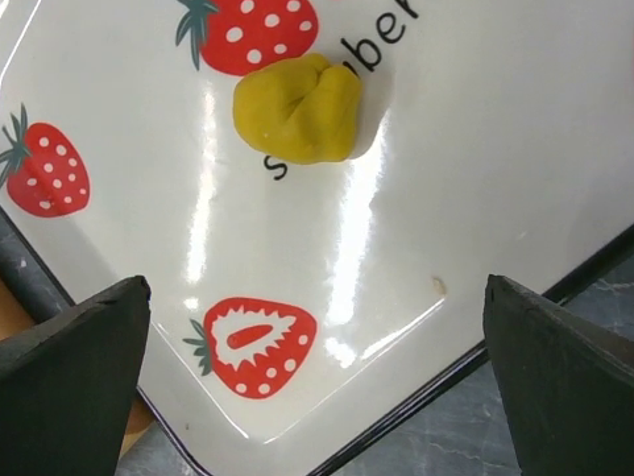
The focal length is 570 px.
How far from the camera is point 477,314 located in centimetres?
19.5

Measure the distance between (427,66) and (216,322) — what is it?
0.141 m

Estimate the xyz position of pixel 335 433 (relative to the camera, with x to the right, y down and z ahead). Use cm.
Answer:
(0.7, 7.7, 22.7)

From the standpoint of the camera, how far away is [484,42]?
0.589ft

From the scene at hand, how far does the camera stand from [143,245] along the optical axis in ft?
0.868

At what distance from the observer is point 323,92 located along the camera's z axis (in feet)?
0.599

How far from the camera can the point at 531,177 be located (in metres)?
0.181

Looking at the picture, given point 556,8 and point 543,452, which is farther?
point 556,8

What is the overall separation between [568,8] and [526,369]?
11.2 centimetres

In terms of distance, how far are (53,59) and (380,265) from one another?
0.184 metres

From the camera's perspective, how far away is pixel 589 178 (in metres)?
0.173

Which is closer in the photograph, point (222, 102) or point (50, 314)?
point (222, 102)

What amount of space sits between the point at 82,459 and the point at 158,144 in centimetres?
16.4

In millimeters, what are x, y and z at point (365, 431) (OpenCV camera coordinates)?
(18, 73, 215)

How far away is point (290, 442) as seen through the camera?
0.245 meters

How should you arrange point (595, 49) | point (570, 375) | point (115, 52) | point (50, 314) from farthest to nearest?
point (50, 314) > point (115, 52) > point (595, 49) > point (570, 375)

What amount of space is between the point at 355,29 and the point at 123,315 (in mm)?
127

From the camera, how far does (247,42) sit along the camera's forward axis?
218 millimetres

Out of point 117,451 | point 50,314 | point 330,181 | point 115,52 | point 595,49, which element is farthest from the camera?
point 50,314

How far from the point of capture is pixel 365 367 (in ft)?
0.731

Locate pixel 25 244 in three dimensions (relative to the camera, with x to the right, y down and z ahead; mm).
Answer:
(-144, 3, 281)

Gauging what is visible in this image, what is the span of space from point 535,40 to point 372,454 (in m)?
0.169

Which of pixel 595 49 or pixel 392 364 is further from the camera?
pixel 392 364
